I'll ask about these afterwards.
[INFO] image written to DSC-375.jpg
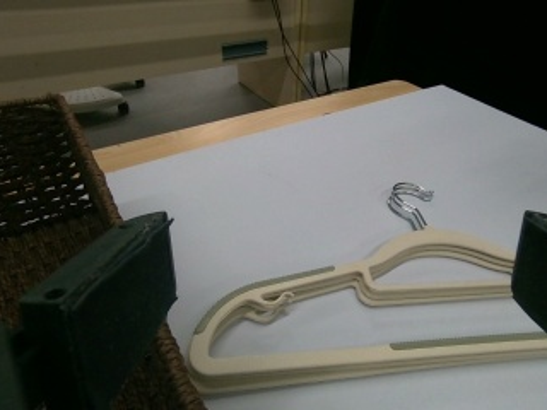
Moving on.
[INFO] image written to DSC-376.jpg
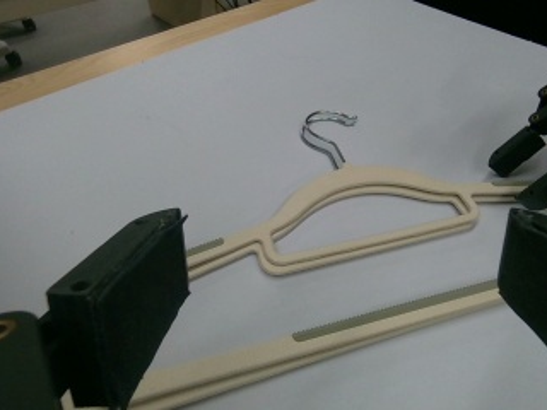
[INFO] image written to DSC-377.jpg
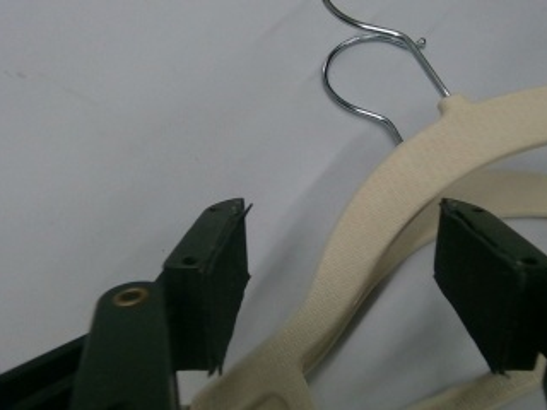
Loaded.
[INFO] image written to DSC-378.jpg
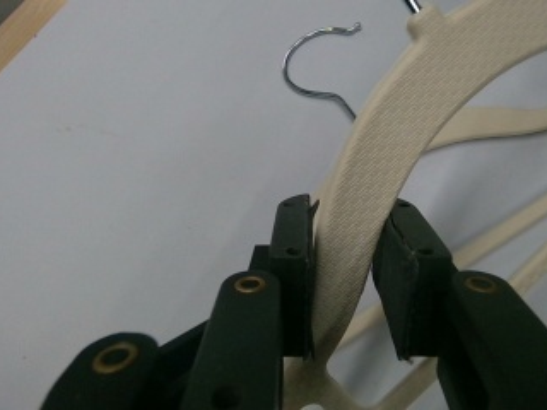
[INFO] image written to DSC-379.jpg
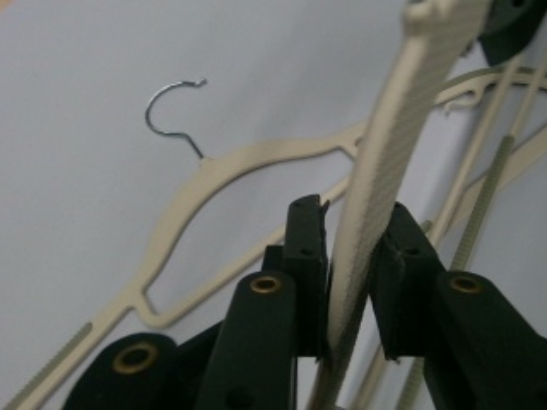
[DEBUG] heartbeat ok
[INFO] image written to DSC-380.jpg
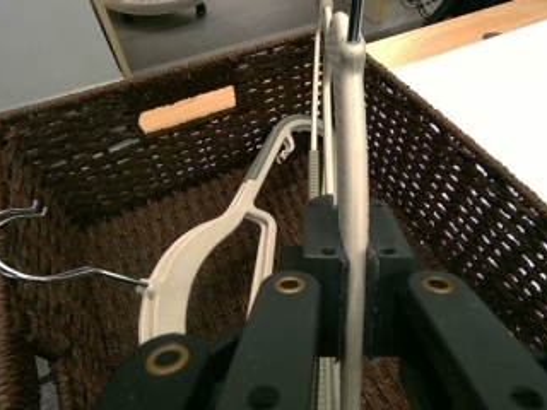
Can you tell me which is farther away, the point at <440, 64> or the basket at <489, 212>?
point at <440, 64>
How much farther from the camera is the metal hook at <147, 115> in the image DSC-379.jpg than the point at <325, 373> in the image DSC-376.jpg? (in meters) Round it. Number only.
0.08
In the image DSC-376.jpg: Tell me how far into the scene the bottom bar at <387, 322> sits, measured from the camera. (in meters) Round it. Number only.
0.21
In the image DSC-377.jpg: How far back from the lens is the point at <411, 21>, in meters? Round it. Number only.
0.17
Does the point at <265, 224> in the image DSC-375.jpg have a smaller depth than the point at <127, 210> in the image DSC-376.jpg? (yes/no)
No.
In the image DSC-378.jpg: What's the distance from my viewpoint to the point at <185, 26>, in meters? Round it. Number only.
0.25
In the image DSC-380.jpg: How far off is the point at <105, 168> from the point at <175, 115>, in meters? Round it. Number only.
0.16
